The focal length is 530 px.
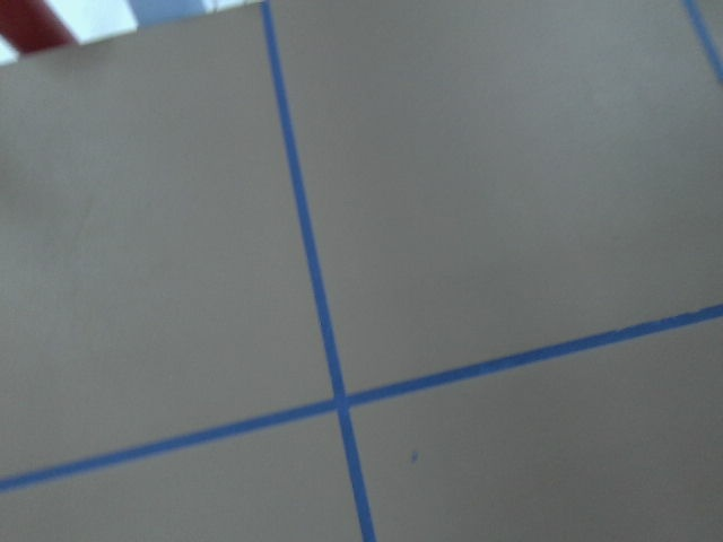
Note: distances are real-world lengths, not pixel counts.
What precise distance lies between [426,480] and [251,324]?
7.61 inches

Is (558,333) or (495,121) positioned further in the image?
(495,121)

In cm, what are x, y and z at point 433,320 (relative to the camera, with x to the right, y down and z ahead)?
(6.0, 3.9, 44.6)

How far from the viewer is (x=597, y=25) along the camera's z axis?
1.657 ft

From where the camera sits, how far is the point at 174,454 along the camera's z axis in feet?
1.418

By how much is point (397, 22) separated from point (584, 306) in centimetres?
32.5

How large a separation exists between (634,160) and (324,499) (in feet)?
1.297

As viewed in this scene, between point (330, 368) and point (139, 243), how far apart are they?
210mm

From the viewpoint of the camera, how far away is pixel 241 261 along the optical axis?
18.48 inches

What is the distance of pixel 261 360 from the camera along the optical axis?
1.466 feet

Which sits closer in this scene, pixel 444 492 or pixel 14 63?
pixel 444 492

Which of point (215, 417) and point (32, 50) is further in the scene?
point (32, 50)

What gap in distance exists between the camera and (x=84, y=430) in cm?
44.1

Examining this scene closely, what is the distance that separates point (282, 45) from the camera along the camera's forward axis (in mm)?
521

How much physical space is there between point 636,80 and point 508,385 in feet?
1.015

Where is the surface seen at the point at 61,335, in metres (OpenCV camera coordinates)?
(-0.265, 0.055, 0.463)

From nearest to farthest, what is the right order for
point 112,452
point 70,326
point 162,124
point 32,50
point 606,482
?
point 606,482 < point 112,452 < point 70,326 < point 162,124 < point 32,50

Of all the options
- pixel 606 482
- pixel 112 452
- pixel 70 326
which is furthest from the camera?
pixel 70 326

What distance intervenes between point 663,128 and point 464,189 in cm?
19.0

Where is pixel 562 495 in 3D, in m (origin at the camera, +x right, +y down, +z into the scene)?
(0.155, 0.172, 0.408)

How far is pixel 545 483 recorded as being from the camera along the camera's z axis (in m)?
0.410

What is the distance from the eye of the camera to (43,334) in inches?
18.27

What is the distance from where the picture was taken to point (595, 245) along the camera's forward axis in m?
0.454
